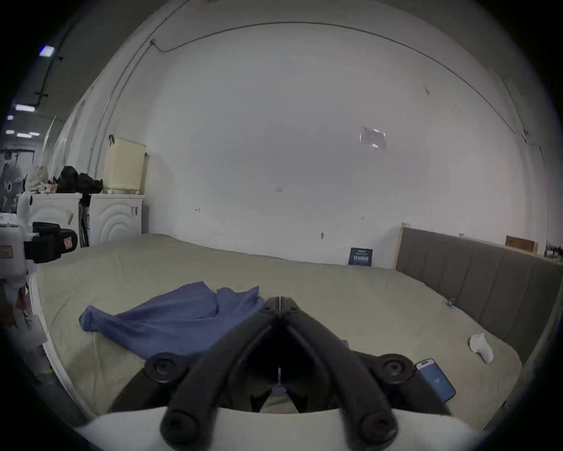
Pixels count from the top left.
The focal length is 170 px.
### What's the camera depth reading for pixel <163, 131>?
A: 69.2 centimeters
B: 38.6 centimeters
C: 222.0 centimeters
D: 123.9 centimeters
D

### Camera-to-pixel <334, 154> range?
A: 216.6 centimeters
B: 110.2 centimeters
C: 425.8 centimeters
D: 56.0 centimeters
B

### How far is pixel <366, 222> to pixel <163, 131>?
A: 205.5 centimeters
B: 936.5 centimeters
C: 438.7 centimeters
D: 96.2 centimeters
A

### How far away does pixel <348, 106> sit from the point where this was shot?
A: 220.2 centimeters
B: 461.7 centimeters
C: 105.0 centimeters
C

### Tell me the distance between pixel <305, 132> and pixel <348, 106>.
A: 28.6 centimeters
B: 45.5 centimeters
B

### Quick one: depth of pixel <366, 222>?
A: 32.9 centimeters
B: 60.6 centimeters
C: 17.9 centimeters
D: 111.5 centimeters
D

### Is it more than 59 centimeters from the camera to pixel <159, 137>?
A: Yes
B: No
A

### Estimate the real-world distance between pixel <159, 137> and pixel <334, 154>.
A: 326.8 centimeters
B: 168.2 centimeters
B

